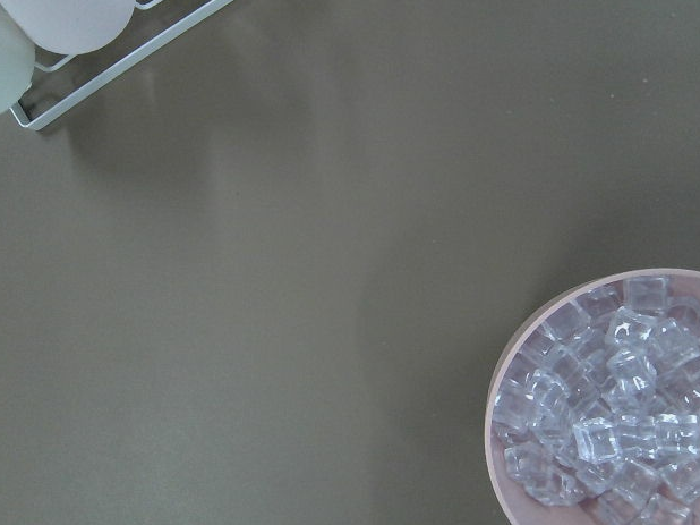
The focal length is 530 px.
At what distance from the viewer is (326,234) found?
1.345 ft

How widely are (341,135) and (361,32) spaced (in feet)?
0.25

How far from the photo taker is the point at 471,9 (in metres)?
0.39

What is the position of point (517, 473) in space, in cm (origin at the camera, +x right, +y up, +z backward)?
(11.4, -14.3, -35.6)

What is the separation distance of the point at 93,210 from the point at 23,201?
0.06 meters

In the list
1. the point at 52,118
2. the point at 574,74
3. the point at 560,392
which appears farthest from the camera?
the point at 52,118

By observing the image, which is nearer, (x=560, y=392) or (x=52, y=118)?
(x=560, y=392)

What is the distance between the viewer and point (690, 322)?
1.114 feet

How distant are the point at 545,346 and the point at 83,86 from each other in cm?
39.4

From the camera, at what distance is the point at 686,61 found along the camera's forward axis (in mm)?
378

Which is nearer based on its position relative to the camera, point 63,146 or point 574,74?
point 574,74

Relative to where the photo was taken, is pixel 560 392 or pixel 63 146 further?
pixel 63 146

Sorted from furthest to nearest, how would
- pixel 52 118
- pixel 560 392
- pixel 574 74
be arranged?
pixel 52 118, pixel 574 74, pixel 560 392

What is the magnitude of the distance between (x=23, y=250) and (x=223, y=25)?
244mm

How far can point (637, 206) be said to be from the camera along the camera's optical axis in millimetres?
389

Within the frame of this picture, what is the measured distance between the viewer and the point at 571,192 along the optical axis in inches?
15.45

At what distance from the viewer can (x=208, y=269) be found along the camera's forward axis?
16.53 inches

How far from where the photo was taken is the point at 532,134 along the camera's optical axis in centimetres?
39.1

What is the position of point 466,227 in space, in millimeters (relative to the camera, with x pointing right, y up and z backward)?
(89, 27, -401)

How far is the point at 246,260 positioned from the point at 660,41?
1.139ft

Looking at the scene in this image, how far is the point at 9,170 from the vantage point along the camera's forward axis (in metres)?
0.43

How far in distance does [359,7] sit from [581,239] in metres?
0.24

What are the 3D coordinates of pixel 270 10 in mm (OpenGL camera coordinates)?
(-61, 191, -400)
